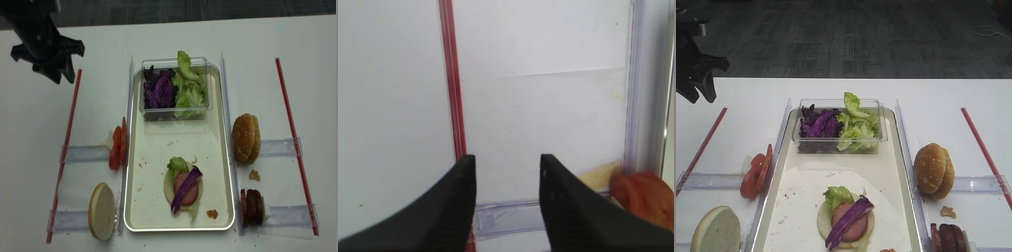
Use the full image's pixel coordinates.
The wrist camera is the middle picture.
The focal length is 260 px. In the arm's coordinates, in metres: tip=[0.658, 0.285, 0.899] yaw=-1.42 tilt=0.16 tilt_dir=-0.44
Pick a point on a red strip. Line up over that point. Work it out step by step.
Red strip: at (454, 79)
Going straight down, the gripper lands at: (494, 112)
Error right in the image ≈ -0.036 m
Error up in the image ≈ 0.032 m
Image right, in the arm's axes = (cos(yaw), sin(yaw)) = (cos(-1.42), sin(-1.42)) = (0.150, -0.989)
Image up, in the arm's axes = (-sin(yaw), cos(yaw)) = (0.989, 0.150)
Move = error right · image right + error up · image up = -0.036 · (0.150, -0.989) + 0.032 · (0.989, 0.150) = (0.026, 0.040) m
Target = tip + move = (0.658, 0.285) + (0.026, 0.040) = (0.684, 0.325) m
Distance to move = √(0.026² + 0.040²) = 0.048 m
Lined up to begin with (within 0.02 m)? 0.048 ≥ 0.02, so no
